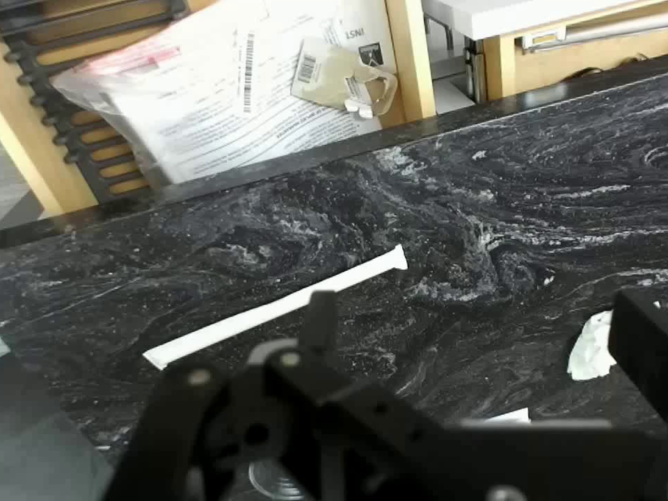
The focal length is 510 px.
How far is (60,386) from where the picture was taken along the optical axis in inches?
18.22

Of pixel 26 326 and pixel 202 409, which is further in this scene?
pixel 26 326

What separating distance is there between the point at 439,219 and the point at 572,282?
0.17 meters

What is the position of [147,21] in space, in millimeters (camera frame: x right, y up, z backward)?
(-153, 189, -437)

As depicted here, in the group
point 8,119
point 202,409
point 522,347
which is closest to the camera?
point 202,409

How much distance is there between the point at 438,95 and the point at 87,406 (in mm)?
448

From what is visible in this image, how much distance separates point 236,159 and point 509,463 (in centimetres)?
46.0

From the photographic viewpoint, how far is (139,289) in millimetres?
423

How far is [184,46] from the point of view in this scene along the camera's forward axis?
44.3cm

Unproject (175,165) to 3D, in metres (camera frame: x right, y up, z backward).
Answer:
(-0.148, 0.080, -0.495)

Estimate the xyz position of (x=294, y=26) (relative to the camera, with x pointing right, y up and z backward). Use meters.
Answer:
(-0.036, 0.208, -0.478)

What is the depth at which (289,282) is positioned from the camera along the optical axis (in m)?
0.44

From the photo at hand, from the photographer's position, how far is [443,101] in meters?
0.52

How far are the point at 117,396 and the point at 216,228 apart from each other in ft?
0.64

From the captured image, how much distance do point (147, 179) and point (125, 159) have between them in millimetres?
25

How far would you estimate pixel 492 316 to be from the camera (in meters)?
0.49

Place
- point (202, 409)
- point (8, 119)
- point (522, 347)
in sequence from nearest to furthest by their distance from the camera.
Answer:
1. point (202, 409)
2. point (8, 119)
3. point (522, 347)

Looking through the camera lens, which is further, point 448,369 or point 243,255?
point 448,369

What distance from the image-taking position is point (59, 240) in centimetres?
39.1

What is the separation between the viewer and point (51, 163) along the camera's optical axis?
454 millimetres

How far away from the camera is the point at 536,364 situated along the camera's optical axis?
0.54 m

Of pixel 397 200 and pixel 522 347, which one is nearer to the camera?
pixel 397 200

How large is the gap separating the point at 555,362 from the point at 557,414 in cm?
8.9
